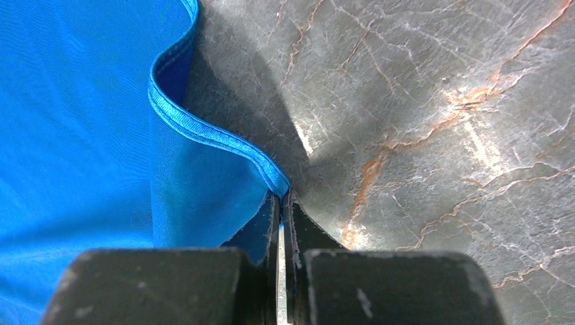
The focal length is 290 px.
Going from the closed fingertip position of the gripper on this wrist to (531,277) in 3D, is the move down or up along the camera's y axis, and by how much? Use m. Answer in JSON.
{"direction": "down", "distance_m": 0.032}

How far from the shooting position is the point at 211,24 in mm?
139

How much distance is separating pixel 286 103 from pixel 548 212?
11.5 cm

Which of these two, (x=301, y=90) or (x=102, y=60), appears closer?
(x=301, y=90)

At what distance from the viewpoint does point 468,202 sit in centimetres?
12.3

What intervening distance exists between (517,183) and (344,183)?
68 mm

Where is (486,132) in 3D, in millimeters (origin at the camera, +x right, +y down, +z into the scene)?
(78, -12, 113)

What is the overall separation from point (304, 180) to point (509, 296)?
10.4 cm

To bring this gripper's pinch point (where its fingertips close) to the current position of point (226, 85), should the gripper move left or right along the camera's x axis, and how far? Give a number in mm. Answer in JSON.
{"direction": "left", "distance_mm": 28}

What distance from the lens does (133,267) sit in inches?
1.31

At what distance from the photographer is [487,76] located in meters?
0.107

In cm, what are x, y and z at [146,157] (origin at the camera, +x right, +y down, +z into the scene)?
(-8.6, -0.4, 18.0)

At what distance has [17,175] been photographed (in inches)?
9.18

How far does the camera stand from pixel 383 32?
0.376 ft

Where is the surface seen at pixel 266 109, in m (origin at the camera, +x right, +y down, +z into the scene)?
(-0.009, -0.026, 0.142)

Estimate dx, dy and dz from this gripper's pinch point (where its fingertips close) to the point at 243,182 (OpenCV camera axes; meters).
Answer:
(-0.020, -0.007, 0.003)

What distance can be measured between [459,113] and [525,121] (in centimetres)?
2.2

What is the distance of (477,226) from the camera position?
124mm

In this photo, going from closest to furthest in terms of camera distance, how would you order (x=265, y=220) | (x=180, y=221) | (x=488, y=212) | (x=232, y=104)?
(x=265, y=220), (x=488, y=212), (x=232, y=104), (x=180, y=221)

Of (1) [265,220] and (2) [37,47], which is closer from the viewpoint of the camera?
(1) [265,220]

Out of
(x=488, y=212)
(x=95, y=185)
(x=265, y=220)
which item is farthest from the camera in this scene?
(x=95, y=185)

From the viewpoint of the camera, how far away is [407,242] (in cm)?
13.8

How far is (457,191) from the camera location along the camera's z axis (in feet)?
0.403

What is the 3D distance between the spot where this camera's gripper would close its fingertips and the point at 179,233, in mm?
74

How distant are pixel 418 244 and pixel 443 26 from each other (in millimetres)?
93

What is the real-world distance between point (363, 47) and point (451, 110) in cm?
4.3
